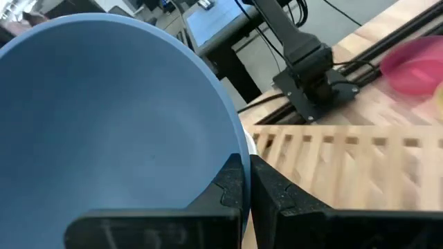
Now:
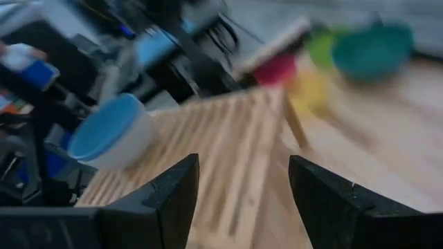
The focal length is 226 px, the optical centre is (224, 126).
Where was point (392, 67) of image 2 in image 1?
out of view
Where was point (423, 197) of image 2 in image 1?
out of view
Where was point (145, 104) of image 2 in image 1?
hidden
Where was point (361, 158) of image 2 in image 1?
out of view
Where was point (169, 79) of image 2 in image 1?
[232, 63]
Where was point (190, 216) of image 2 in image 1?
on the gripper
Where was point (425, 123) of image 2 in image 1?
out of view
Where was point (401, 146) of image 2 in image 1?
out of view
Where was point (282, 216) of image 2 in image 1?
out of view
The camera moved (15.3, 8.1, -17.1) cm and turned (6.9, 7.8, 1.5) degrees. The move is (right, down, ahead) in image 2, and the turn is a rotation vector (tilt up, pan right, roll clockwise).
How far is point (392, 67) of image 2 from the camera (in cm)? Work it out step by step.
Same point in image 1: out of view, so can't triangulate
Depth ≈ 43.9 cm
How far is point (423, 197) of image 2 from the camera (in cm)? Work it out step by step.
Same point in image 1: out of view, so can't triangulate
Depth ≈ 32.6 cm
